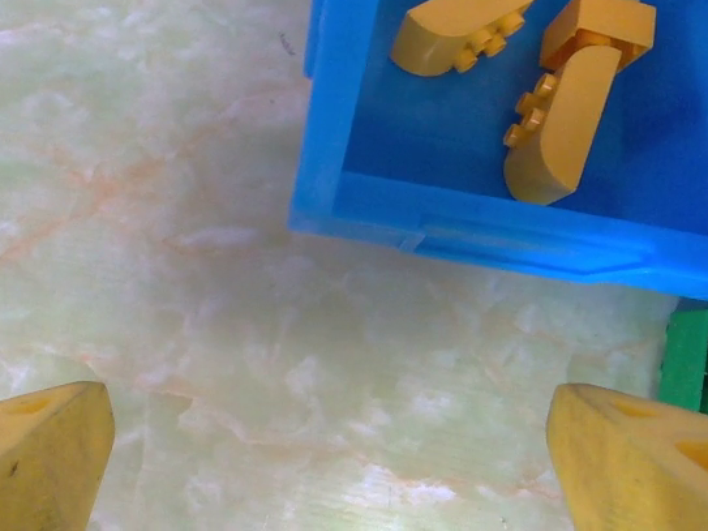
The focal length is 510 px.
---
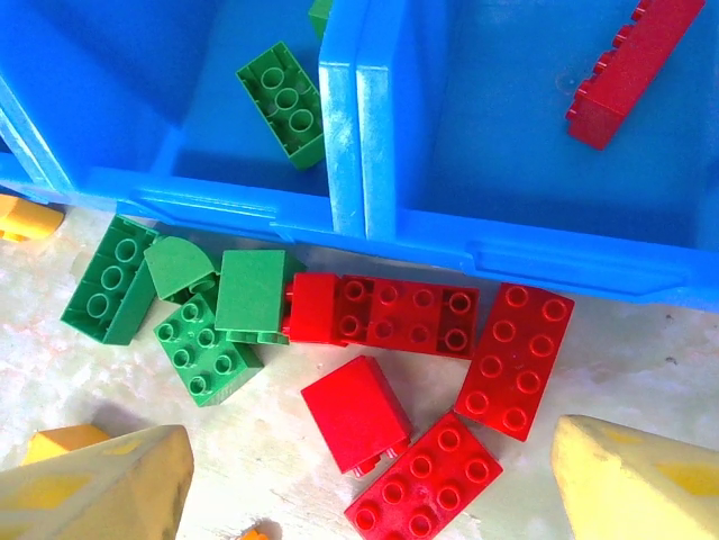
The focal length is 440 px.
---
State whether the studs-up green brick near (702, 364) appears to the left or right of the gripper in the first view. right
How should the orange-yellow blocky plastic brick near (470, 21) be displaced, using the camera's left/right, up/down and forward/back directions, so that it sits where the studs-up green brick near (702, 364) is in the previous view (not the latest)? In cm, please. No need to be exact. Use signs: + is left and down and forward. -8, 13, -1
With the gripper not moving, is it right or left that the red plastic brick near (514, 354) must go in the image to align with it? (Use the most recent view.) left
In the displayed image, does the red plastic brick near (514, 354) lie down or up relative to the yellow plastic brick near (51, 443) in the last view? up
